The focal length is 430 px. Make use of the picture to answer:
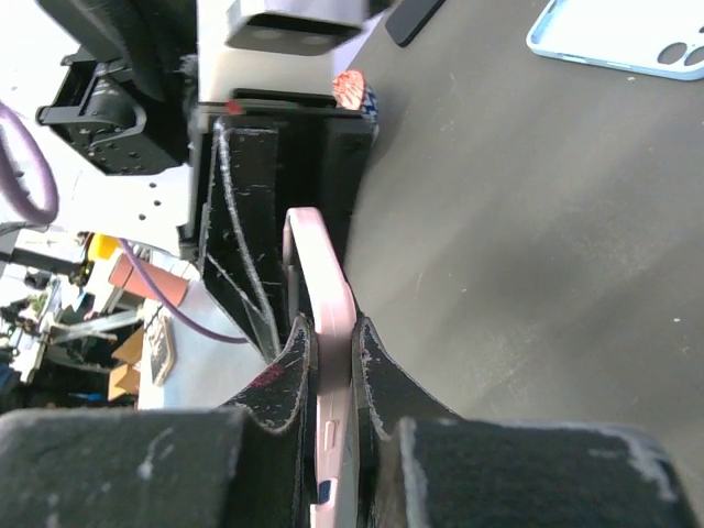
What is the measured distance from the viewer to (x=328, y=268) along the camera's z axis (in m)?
0.13

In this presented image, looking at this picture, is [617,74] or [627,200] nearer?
[627,200]

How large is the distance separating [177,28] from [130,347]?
2.66 meters

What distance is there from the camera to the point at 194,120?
0.18 meters

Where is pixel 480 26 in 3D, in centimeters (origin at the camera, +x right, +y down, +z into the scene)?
(12.9, -24.3, 43.0)

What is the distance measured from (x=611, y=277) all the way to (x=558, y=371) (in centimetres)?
6.5

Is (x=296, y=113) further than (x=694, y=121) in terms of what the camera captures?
No

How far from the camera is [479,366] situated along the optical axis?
309 mm

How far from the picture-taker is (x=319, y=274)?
132mm

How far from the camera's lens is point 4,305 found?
116.72 inches

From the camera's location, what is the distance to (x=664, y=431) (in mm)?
216

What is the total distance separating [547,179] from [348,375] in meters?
0.28

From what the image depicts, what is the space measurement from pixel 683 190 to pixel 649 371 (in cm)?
10.5

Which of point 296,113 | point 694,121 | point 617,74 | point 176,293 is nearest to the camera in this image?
point 296,113

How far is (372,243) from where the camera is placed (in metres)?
0.45

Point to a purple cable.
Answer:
(151, 283)

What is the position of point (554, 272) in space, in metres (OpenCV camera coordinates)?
(0.136, 0.003, 0.288)

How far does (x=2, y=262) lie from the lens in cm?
70.4
